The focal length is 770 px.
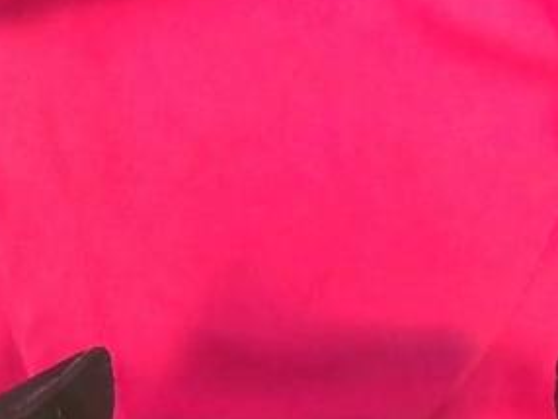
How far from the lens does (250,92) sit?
190 millimetres

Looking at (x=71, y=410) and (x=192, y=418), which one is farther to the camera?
(x=192, y=418)

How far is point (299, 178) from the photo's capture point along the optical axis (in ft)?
0.62

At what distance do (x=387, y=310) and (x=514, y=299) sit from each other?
33mm

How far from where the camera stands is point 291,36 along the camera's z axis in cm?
19.0

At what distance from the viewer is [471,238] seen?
7.40 inches

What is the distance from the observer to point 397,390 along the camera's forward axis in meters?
0.19

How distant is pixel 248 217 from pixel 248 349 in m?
0.03

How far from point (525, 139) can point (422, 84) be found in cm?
2.9

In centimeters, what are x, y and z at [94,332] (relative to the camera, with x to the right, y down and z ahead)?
(-4.5, 3.0, 18.9)

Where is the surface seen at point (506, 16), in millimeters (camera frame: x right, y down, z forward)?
(55, -47, 187)

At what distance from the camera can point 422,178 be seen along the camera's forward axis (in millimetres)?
188

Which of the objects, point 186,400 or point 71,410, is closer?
point 71,410

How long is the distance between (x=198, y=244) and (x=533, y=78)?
9.1 centimetres

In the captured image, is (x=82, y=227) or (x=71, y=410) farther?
(x=82, y=227)

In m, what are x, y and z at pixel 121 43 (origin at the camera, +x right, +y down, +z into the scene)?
(-0.037, -0.039, 0.189)

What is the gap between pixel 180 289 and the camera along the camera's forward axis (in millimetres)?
189

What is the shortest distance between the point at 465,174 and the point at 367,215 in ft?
0.09

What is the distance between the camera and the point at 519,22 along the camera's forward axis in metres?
0.19

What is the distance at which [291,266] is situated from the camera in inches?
7.45

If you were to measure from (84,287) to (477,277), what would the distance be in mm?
96
